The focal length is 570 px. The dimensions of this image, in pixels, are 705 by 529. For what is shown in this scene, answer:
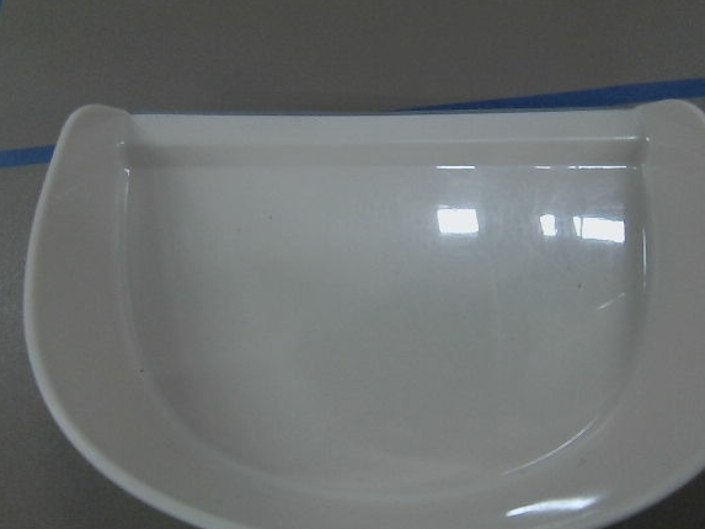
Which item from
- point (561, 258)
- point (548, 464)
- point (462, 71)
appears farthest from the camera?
point (462, 71)

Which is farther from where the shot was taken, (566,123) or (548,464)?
(566,123)

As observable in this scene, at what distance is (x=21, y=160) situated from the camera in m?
0.281

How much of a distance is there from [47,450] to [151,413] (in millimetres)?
55

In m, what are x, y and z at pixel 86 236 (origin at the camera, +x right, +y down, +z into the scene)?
(-0.106, -0.011, 0.229)

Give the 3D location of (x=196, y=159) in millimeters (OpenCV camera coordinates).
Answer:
(-67, -45, 247)

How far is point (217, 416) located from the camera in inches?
8.35

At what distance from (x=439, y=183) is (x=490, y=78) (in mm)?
67

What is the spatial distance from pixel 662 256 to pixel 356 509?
0.150 m

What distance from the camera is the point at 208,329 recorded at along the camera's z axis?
0.225 meters

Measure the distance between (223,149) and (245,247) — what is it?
0.045 m

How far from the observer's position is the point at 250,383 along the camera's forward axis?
0.216 metres

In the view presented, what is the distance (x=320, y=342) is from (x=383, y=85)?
0.130 meters

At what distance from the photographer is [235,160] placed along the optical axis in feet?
0.804

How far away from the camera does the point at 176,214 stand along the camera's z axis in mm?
242

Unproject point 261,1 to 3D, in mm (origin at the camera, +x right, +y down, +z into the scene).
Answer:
(-47, -137, 301)

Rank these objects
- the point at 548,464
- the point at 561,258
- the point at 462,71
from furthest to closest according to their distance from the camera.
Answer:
the point at 462,71, the point at 561,258, the point at 548,464

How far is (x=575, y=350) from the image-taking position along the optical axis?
213mm

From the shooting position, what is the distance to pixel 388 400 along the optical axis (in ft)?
0.686

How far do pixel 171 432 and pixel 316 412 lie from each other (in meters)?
0.052

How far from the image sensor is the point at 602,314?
8.54 inches

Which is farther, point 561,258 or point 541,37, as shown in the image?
point 541,37
